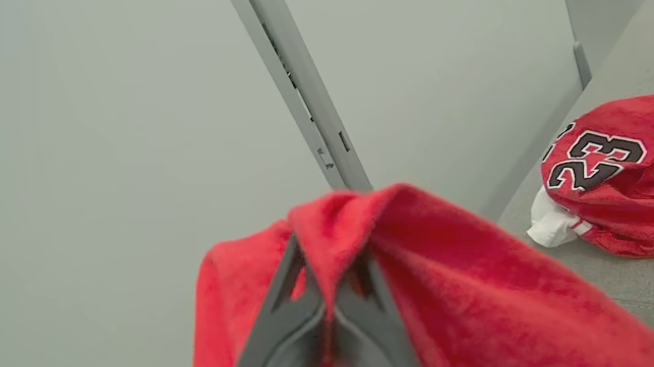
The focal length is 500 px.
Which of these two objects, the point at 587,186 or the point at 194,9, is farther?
the point at 194,9

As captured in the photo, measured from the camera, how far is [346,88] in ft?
2.73

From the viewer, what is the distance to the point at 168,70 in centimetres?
61.5

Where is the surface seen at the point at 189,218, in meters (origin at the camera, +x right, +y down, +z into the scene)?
(-0.174, 0.044, 0.629)

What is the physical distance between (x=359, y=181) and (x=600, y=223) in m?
0.40

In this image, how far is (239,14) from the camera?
0.69 meters

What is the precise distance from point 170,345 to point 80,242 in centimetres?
17.1

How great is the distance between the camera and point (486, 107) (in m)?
1.12

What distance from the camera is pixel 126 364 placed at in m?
0.56

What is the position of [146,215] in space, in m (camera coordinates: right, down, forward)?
(-0.215, 0.038, 0.590)

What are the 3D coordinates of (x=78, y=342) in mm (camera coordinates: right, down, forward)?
(-272, 174, 528)

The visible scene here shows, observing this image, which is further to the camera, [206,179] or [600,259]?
[206,179]

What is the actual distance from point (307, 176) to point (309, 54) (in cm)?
18.9

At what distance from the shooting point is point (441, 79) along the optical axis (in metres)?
1.01

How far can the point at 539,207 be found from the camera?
0.59 metres

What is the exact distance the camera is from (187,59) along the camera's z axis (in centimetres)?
63.4

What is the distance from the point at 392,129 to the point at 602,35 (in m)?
1.94

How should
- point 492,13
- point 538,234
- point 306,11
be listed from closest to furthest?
point 538,234
point 306,11
point 492,13

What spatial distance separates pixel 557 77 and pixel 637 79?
1.937 ft

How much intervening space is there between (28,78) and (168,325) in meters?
0.32

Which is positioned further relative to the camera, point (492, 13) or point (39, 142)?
point (492, 13)

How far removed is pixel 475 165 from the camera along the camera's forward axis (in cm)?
109.5

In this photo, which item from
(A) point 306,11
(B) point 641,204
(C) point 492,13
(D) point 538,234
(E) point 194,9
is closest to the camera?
(B) point 641,204
